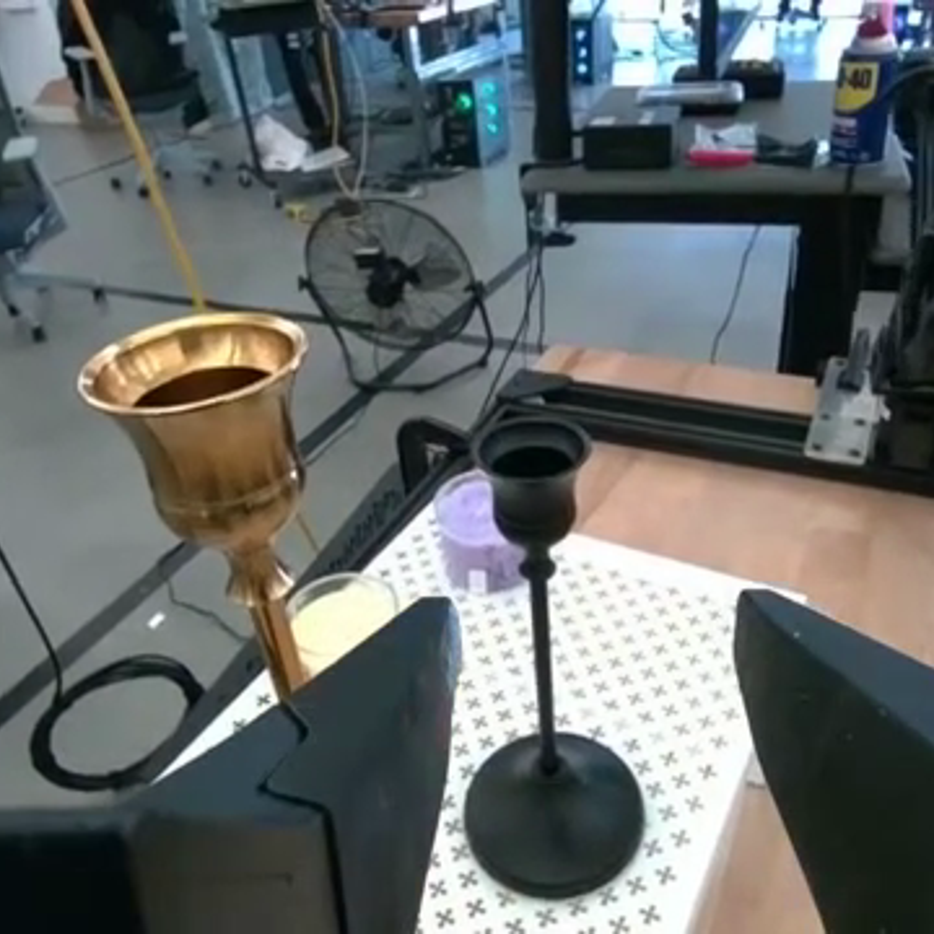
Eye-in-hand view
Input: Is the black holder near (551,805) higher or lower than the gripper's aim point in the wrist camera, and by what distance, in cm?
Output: Roughly 16.3 centimetres down.
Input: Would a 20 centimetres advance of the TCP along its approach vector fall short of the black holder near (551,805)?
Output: No
